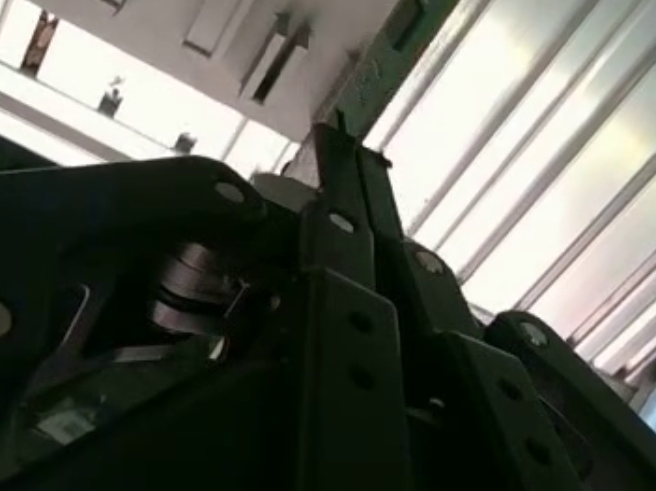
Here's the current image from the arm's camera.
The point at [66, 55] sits 0.330 metres from the camera.
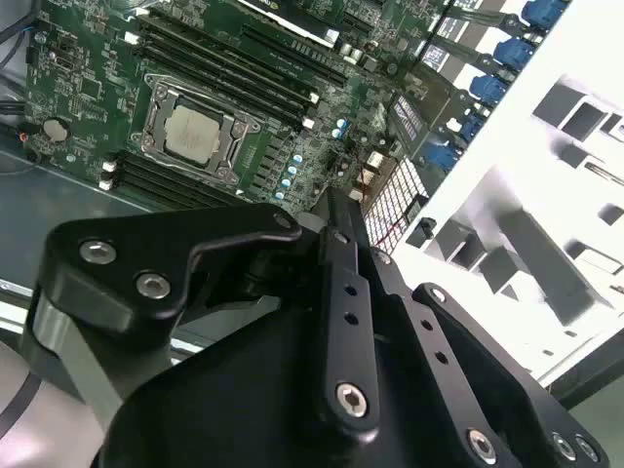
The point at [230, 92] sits 0.321 metres from the camera.
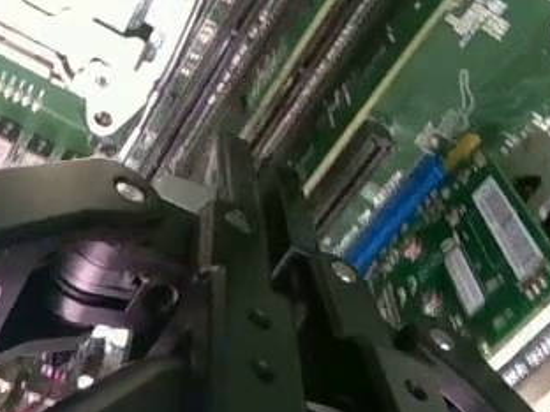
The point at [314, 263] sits 0.131 metres from the camera.
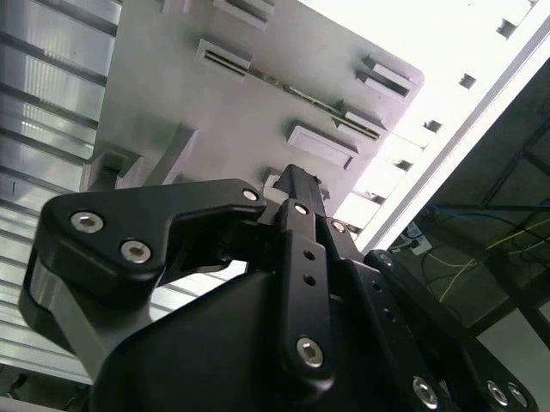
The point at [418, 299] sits 0.107 metres from the camera.
